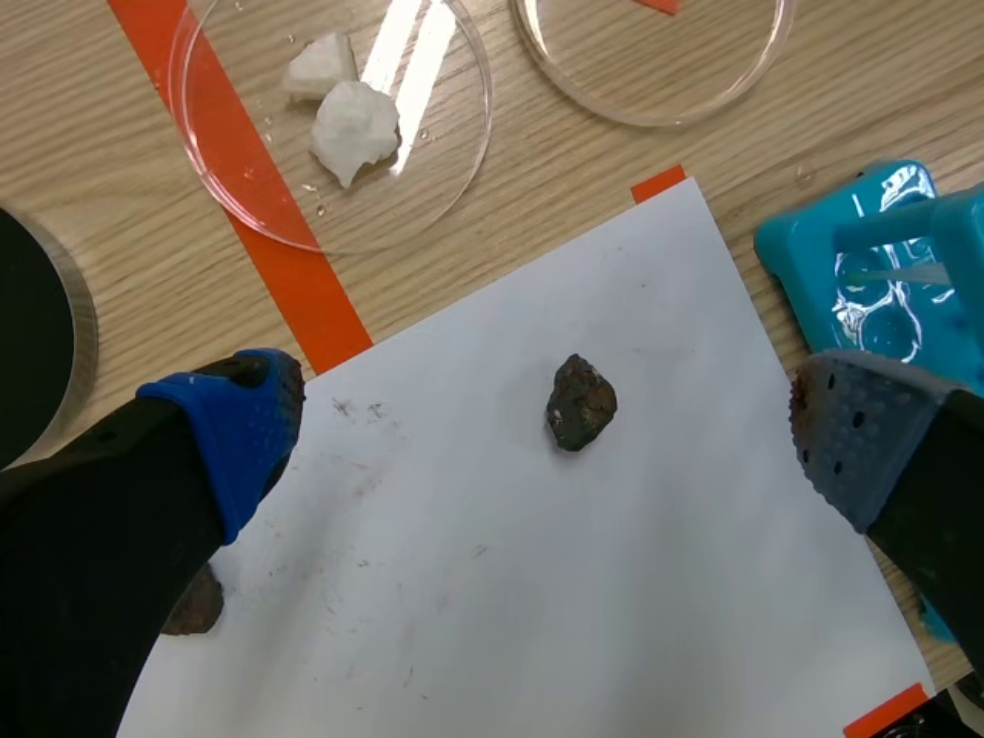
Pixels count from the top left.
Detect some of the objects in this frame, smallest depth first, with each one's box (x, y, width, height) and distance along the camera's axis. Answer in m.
1. black round object: [0, 209, 97, 260], 0.170 m
2. white rock: [311, 81, 87, 108], 0.171 m
3. white rock: [281, 31, 77, 69], 0.172 m
4. dark brown rock: [161, 564, 63, 71], 0.174 m
5. dark brown rock: [546, 354, 72, 98], 0.179 m
6. clear petri dish: [168, 0, 324, 255], 0.181 m
7. orange tape strip: [108, 0, 264, 374], 0.186 m
8. clear petri dish: [512, 0, 283, 128], 0.194 m
9. white paper sheet: [121, 181, 811, 557], 0.195 m
10. orange tape strip: [632, 165, 55, 39], 0.198 m

